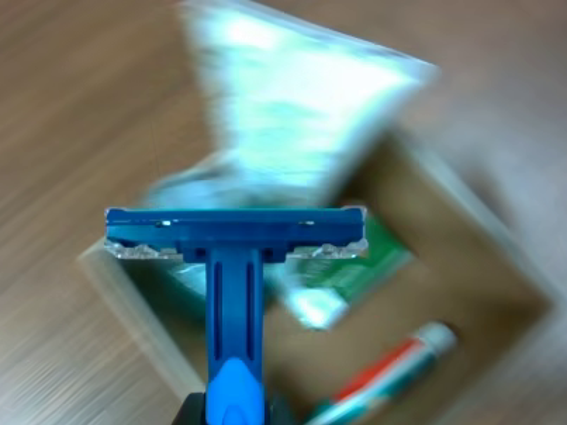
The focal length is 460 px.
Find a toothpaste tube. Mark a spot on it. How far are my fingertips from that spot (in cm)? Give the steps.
Where the fingertips would meet: pixel (235, 416), depth ≈ 9.5 cm
Toothpaste tube: pixel (381, 382), depth ≈ 31.3 cm
Ahead = object depth - fingertip depth = 31.3 - 9.5 = 21.8 cm
Right of the fingertips ≈ 9.8 cm
Down from the fingertips ≈ 5.4 cm
Straight-line distance = √(ahead² + right² + down²) = √(21.8² + 9.8² + 5.4²) = 24.5 cm
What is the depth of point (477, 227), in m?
0.264
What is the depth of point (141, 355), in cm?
33.1
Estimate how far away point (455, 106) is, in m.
0.378
